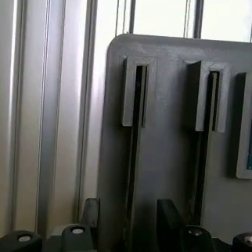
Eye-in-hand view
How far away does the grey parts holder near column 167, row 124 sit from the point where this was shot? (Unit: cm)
17.7

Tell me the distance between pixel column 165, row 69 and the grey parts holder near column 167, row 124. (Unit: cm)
3.1

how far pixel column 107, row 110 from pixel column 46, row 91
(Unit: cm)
3.9

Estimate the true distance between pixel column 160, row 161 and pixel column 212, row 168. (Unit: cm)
3.0

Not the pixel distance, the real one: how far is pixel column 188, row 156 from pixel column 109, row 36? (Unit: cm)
8.3

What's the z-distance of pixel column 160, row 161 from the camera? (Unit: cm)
17.9

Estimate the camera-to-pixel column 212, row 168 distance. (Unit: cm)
18.1

